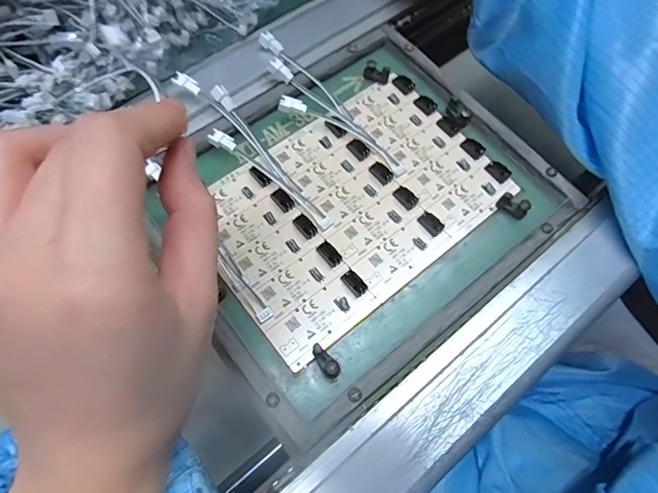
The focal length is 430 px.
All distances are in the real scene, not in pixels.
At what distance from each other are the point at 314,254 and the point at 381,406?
0.321 ft

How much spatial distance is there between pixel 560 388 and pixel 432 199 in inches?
12.56

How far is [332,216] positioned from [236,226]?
6.2cm

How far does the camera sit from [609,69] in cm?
26.1

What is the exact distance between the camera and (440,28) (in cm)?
41.5

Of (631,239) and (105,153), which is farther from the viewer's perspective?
(631,239)

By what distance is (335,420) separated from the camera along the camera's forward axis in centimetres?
23.0

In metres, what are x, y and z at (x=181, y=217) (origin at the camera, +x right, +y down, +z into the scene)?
(-0.051, -0.010, 0.151)

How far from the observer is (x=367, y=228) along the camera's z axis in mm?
283

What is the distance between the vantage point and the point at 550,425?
0.453 m

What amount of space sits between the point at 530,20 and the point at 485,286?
0.578 ft

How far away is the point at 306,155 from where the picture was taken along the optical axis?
0.302 m

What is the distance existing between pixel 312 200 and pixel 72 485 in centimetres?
19.7

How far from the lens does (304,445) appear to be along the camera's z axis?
0.222 m

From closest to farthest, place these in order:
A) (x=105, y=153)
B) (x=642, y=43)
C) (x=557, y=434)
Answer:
(x=105, y=153), (x=642, y=43), (x=557, y=434)

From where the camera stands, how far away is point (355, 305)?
263mm

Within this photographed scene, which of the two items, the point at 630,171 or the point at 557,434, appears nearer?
the point at 630,171

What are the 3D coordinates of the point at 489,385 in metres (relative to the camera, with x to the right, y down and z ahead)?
(0.088, 0.076, 0.238)

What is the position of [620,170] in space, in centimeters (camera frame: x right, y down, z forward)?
(17.7, -4.6, 26.3)

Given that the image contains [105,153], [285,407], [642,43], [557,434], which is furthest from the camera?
[557,434]

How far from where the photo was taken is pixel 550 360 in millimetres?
247

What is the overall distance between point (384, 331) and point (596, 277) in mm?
135

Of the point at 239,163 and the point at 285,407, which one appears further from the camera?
the point at 239,163
